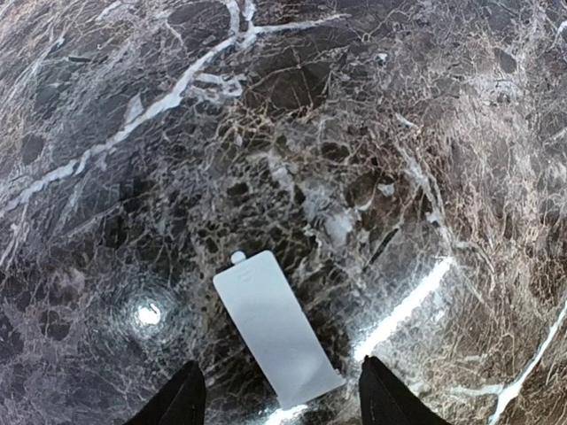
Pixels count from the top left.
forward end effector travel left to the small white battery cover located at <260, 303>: 0.022m
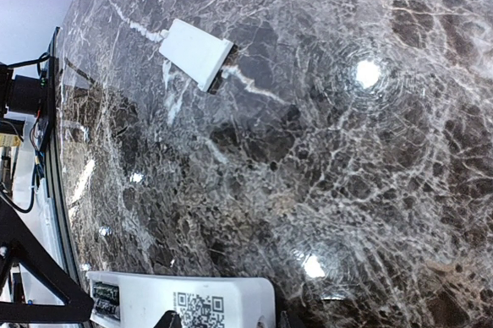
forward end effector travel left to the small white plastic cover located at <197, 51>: 0.091m
